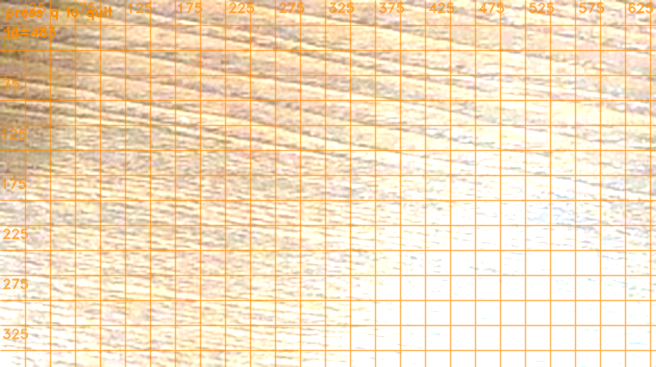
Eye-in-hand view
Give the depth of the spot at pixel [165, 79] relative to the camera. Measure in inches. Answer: 7.3
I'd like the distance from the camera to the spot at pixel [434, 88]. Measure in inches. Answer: 7.6
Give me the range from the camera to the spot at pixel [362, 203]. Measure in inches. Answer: 7.9
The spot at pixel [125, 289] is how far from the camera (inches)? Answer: 7.8
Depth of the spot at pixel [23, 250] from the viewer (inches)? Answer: 7.6
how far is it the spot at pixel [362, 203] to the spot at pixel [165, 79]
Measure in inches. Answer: 2.4
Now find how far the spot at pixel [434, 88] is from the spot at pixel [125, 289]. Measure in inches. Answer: 3.9
